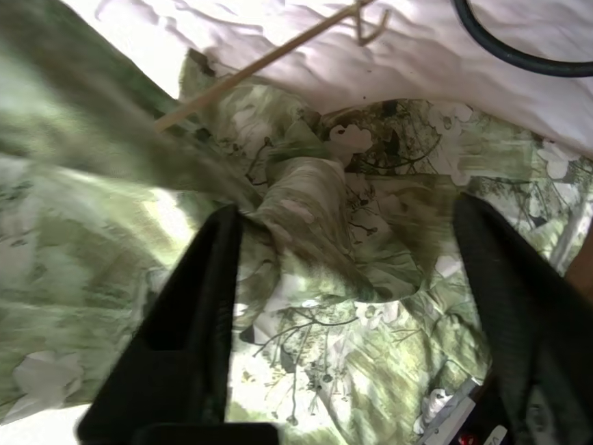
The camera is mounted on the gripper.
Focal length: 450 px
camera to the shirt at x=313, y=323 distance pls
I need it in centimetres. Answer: 39.9cm
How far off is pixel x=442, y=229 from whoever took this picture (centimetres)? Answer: 41.7cm
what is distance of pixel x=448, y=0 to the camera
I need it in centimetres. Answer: 49.9cm
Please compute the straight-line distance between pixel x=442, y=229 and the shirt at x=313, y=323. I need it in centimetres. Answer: 15.0cm
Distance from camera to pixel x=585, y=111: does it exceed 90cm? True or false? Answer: false
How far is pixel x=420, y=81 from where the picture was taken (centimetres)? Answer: 46.6cm
